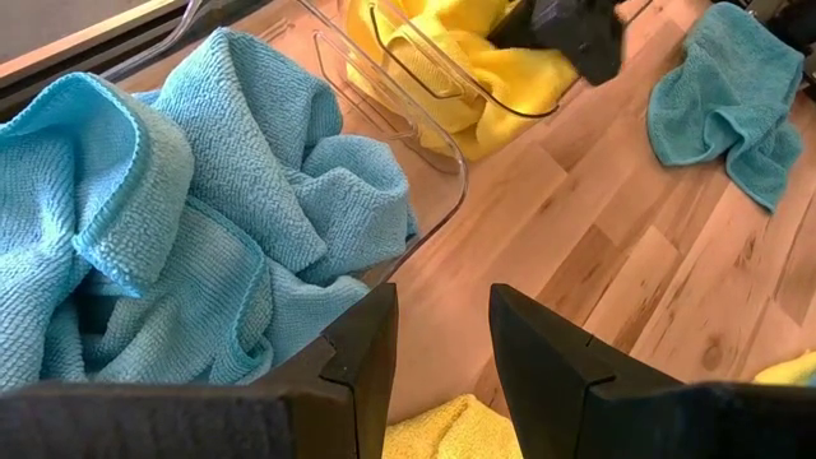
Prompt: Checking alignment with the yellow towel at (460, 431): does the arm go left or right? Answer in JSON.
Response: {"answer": "right"}

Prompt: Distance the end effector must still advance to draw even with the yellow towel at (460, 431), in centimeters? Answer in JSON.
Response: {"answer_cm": 9.7}

